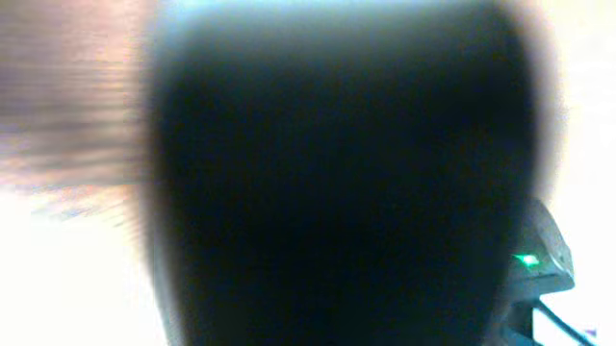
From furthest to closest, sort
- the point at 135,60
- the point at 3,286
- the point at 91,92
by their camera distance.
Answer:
the point at 135,60 > the point at 91,92 > the point at 3,286

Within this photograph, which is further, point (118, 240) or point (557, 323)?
point (557, 323)

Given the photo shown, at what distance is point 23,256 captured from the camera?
0.196m

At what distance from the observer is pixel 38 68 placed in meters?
0.207

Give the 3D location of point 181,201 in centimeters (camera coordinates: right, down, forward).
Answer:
(-9.8, 2.1, 23.7)

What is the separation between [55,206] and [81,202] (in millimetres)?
15

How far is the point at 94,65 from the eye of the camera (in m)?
0.234

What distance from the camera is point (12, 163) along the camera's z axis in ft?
0.635

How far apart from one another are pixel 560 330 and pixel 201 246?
303mm

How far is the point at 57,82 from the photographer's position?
0.704 feet

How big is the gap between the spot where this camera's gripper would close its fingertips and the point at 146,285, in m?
0.216

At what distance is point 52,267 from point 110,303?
0.159 feet

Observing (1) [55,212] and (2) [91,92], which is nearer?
(1) [55,212]

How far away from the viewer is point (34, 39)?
0.206 metres

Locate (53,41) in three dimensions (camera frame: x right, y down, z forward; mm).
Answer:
(-178, -92, 214)

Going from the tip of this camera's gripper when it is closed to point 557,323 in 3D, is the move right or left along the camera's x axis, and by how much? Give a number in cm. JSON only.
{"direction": "right", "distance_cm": 20.9}

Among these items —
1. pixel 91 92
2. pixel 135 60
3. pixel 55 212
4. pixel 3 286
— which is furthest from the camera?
pixel 135 60

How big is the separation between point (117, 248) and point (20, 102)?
0.385ft

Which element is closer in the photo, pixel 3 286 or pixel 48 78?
pixel 3 286

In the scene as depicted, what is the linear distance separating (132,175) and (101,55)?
0.095 meters

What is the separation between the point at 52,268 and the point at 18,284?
0.057 ft

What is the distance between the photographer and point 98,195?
23.1 cm

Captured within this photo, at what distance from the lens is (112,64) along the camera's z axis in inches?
9.59

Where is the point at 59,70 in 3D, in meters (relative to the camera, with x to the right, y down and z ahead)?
(-0.176, -0.072, 0.216)

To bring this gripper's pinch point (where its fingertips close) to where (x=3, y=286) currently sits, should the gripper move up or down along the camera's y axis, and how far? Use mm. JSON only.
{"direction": "down", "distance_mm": 35}

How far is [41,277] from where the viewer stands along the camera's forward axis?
20.2cm

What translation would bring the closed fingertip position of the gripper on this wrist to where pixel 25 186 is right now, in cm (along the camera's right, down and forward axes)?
(-18.1, -2.5, 10.3)
